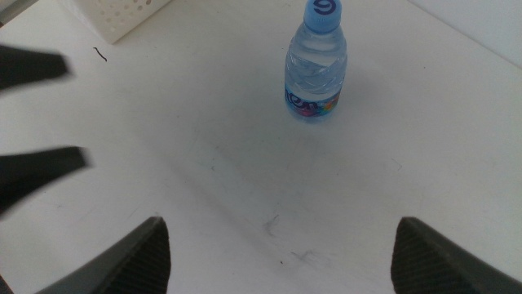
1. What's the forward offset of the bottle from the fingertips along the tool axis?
Close to 0.244 m.
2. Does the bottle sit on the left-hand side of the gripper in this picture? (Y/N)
N
